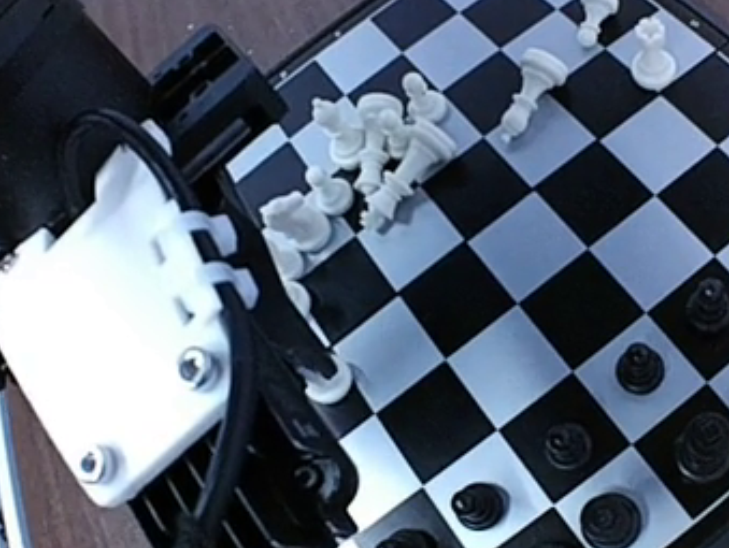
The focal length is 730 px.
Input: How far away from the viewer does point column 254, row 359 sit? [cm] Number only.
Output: 11.3
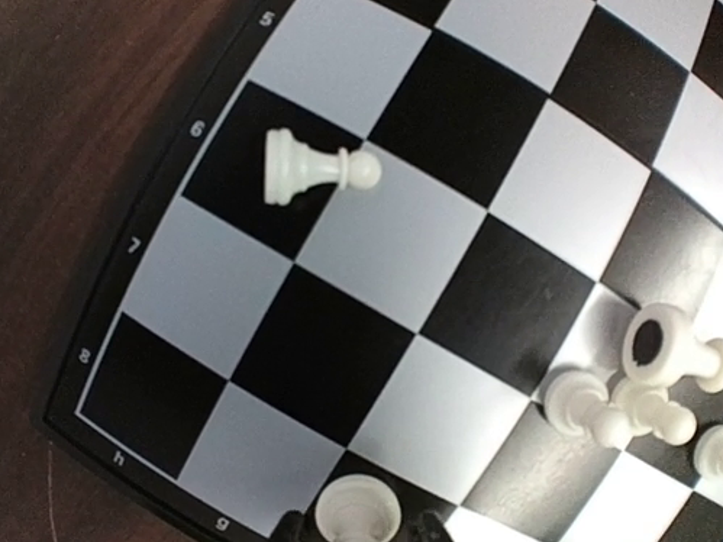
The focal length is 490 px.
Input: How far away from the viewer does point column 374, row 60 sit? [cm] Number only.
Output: 10.6
